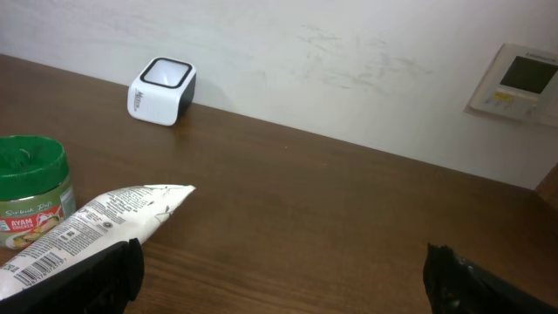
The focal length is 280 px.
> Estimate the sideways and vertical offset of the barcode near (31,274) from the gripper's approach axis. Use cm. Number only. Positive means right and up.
(-16.8, -8.2)
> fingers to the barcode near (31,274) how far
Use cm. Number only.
19.9
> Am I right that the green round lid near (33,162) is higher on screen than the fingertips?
yes
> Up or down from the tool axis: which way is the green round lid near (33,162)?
down
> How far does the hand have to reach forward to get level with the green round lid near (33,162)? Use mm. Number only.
137
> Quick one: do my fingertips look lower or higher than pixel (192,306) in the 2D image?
higher
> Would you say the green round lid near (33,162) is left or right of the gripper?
left
